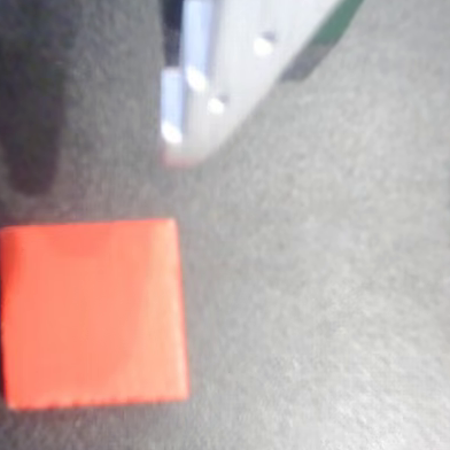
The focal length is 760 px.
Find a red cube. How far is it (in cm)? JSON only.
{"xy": [92, 315], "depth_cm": 13.0}
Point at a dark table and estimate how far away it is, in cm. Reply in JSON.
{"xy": [330, 445], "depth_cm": 15.8}
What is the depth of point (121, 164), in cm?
16.6
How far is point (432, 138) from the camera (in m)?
0.17
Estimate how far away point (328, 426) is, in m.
0.16
